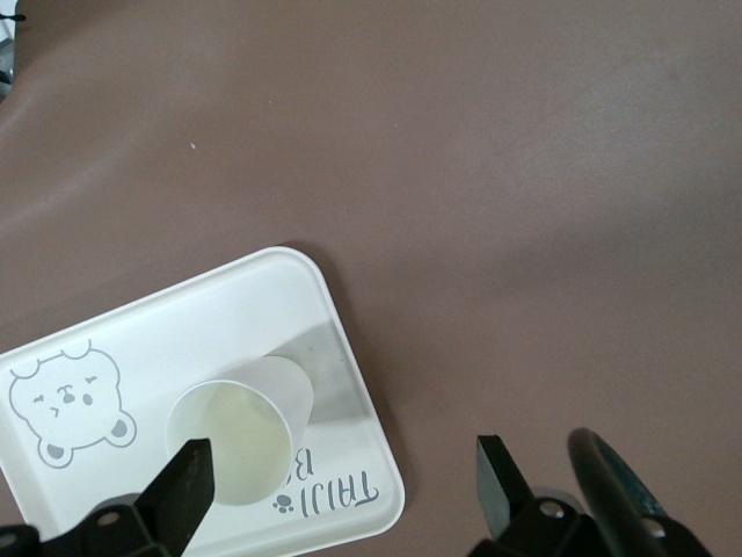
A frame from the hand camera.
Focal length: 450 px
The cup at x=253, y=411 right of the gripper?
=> No.
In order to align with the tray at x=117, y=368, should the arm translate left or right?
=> Left.
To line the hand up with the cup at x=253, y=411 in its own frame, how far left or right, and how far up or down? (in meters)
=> Left: 0.077 m, down: 0.057 m.
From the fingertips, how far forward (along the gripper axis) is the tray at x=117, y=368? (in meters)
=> 0.184 m.
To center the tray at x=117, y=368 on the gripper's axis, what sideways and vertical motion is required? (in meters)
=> Left: 0.188 m, down: 0.030 m.
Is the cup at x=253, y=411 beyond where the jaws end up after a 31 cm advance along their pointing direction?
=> No.
